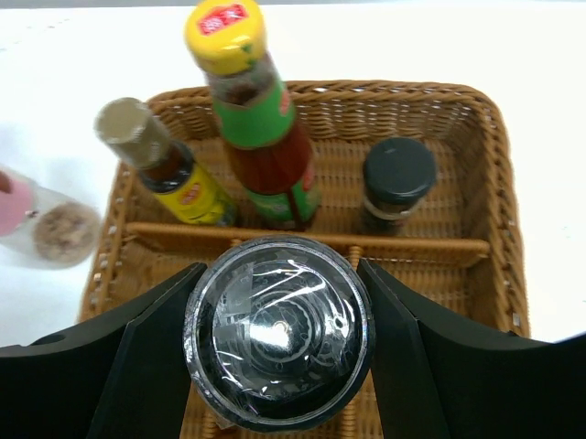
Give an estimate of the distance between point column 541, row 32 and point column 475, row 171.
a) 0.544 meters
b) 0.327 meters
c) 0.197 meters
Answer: c
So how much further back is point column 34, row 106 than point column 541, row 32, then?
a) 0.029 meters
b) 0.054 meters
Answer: b
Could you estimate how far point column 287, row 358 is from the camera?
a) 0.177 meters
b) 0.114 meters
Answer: b
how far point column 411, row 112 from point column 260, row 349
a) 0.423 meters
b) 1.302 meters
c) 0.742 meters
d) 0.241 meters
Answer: d
